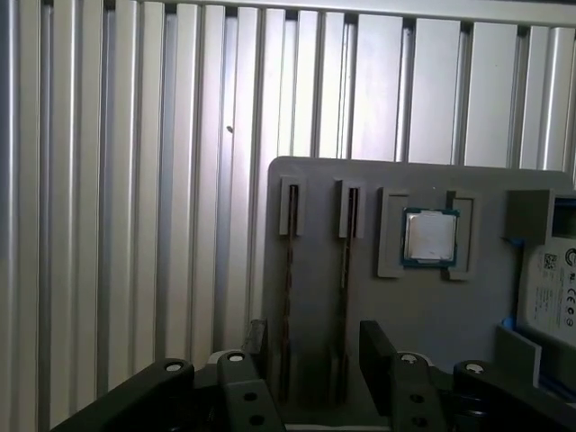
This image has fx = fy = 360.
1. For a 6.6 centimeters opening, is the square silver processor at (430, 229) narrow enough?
Yes
